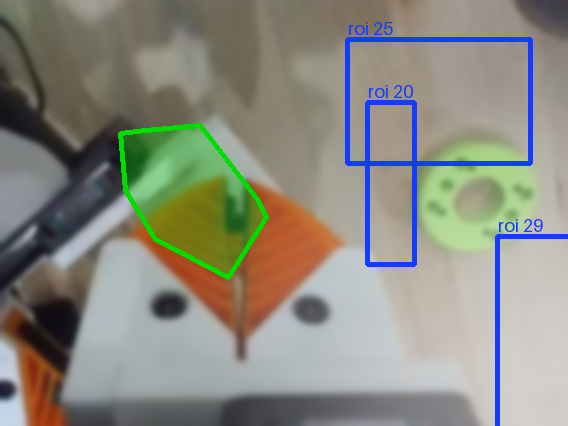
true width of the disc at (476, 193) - 9.2 centimeters.
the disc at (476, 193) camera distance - 39.0 centimeters.
